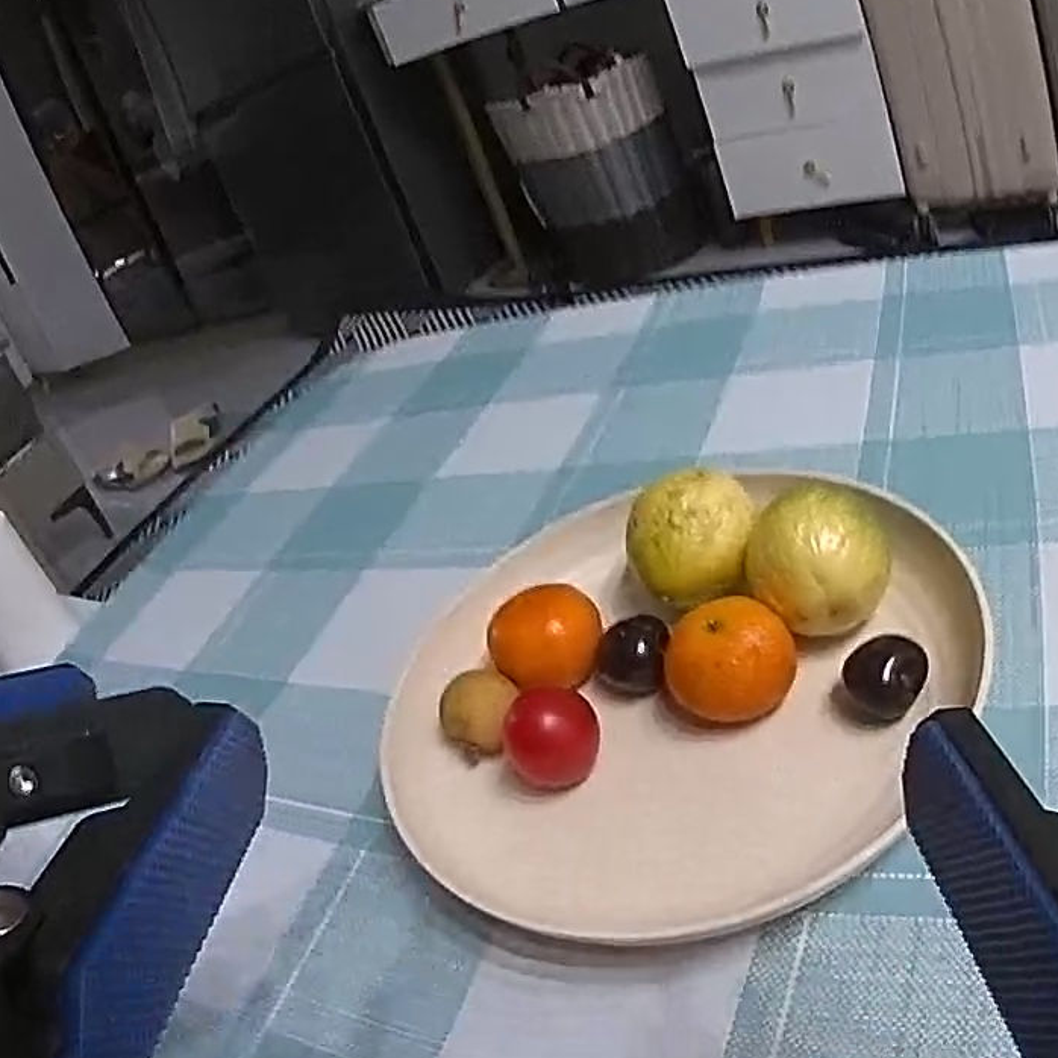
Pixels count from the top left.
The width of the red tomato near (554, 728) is 3.0 cm.
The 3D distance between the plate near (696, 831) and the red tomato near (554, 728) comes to 5.4 cm.
